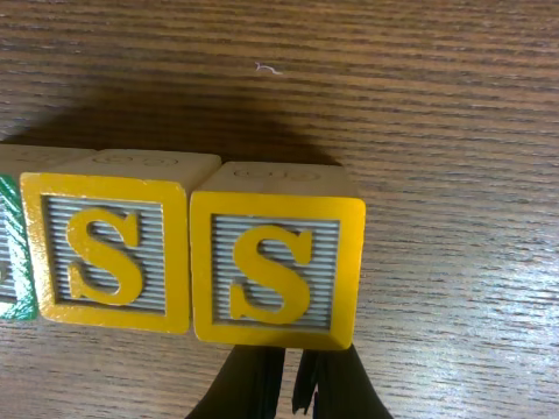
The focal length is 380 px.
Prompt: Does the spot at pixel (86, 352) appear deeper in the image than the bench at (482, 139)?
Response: yes

